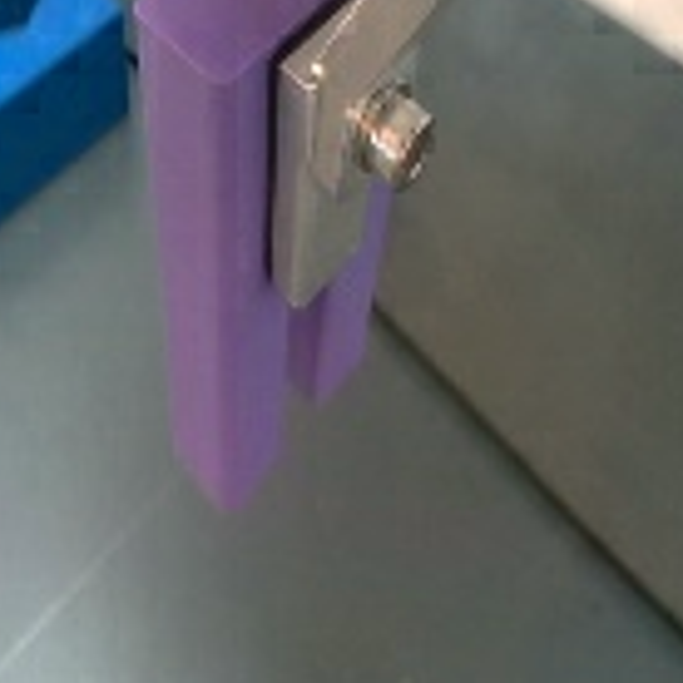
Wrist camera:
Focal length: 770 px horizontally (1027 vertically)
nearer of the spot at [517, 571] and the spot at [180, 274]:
The spot at [180, 274]
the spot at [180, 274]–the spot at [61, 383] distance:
20.2 cm
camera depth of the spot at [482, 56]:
33.4 cm
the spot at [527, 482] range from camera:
33.8 cm
